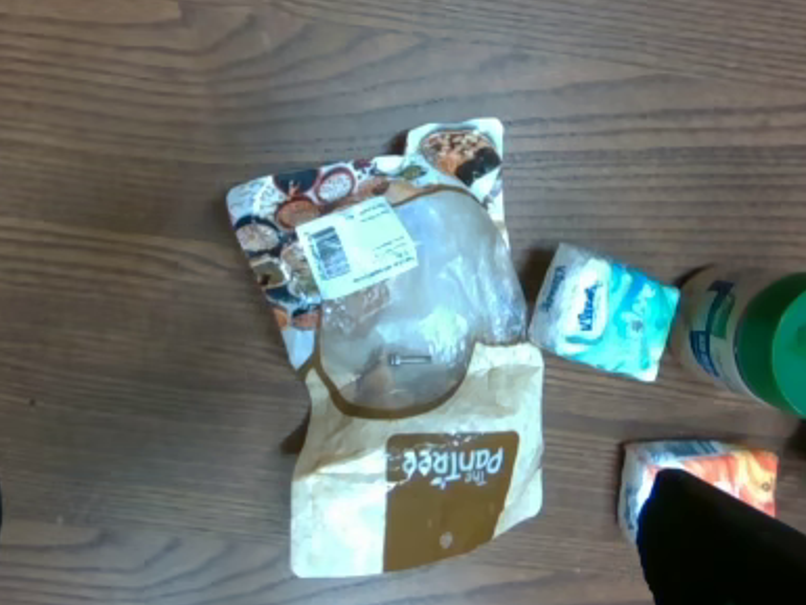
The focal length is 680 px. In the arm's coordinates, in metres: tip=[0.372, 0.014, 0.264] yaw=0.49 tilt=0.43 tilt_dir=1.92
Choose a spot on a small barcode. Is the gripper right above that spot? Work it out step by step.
Small barcode: pixel (333, 264)
Where the gripper would land: (280, 310)
Offset right in the image ≈ 0.024 m
Offset up in the image ≈ 0.022 m
Image right, in the arm's axes = (cos(yaw), sin(yaw)) = (cos(0.49), sin(0.49)) = (0.882, 0.471)
Image up, in the arm's axes = (-sin(yaw), cos(yaw)) = (-0.471, 0.882)
Move = offset right · image right + offset up · image up = 0.024 · (0.882, 0.471) + 0.022 · (-0.471, 0.882) = (0.011, 0.031) m
New position = tip + move = (0.372, 0.014) + (0.011, 0.031) = (0.383, 0.045) m
Distance to move = √(0.011² + 0.031²) = 0.033 m
Lined up (within 0.02 m)? 0.033 ≥ 0.02, so no
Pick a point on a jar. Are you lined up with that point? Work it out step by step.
Jar: pixel (798, 338)
Where the gripper would land: (280, 310)
Offset right in the image ≈ 0.224 m
Offset up in the image ≈ -0.006 m
Image right, in the arm's axes = (cos(yaw), sin(yaw)) = (cos(0.49), sin(0.49)) = (0.882, 0.471)
Image up, in the arm's axes = (-sin(yaw), cos(yaw)) = (-0.471, 0.882)
Move = offset right · image right + offset up · image up = 0.224 · (0.882, 0.471) + (-0.006) · (-0.471, 0.882) = (0.200, 0.100) m
New position = tip + move = (0.372, 0.014) + (0.200, 0.100) = (0.572, 0.114) m
Distance to move = √(0.200² + 0.100²) = 0.224 m
Lined up (within 0.02 m)? 0.224 ≥ 0.02, so no
